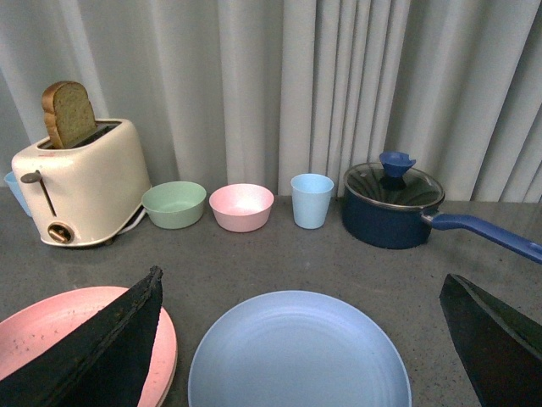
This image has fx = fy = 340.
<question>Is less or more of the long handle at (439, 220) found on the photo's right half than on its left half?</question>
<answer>More</answer>
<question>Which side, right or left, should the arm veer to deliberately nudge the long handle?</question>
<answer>Right</answer>
